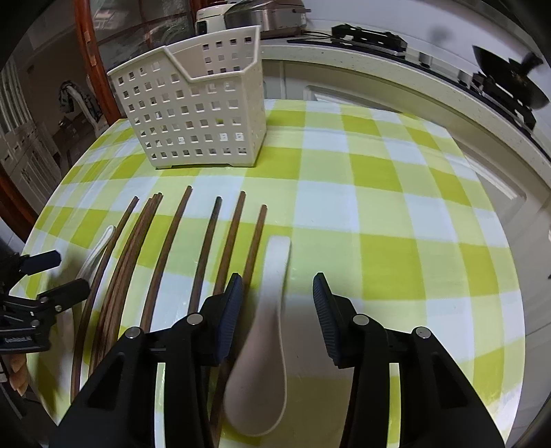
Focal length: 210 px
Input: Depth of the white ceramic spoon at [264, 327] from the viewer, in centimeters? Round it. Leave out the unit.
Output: 13
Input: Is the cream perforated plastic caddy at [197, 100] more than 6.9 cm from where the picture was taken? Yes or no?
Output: yes
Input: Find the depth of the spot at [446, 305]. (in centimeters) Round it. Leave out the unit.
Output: 13
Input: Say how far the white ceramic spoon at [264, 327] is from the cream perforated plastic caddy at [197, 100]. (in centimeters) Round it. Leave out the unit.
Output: 20
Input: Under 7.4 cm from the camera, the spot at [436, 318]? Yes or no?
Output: no
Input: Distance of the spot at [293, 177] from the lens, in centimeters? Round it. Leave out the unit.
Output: 21
